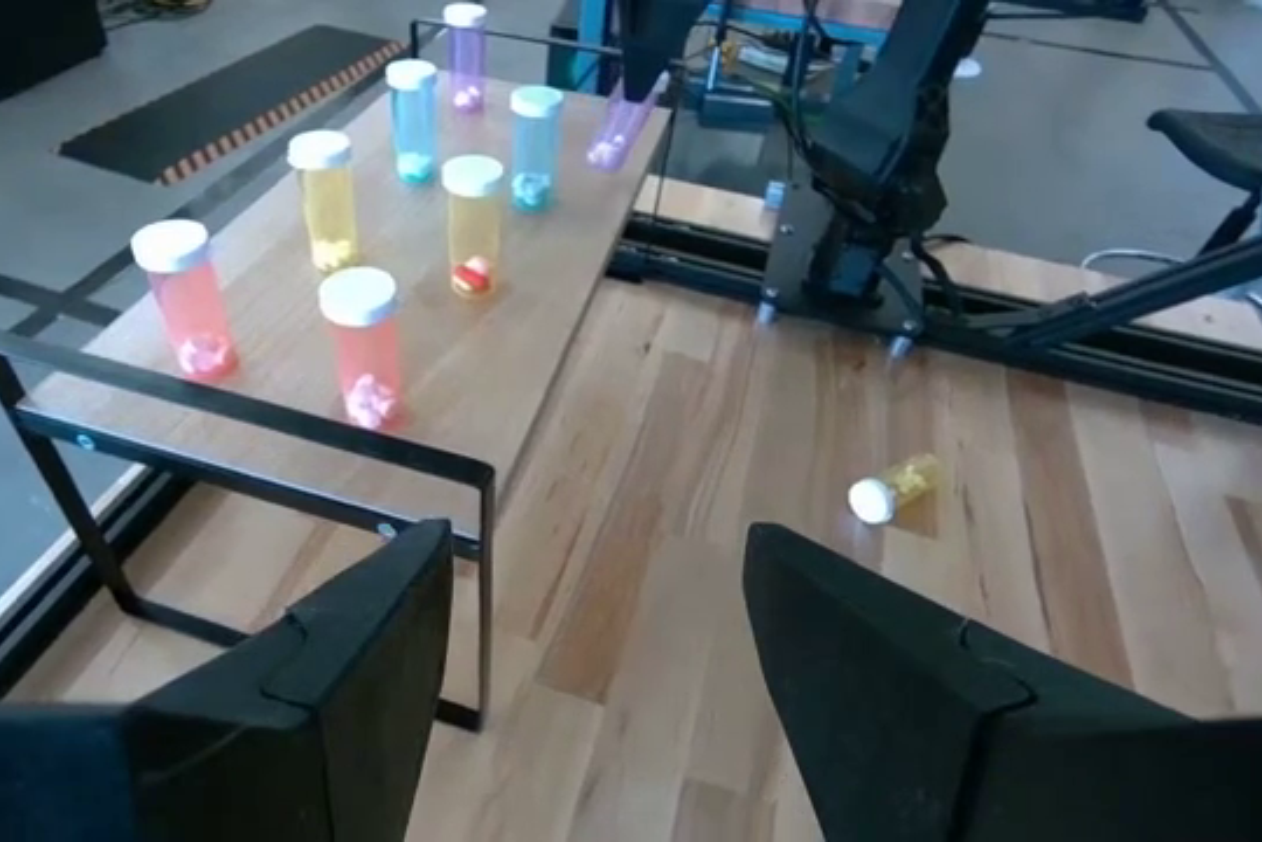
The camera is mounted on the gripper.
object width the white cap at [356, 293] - 2.6 cm
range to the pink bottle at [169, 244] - 27.7 cm
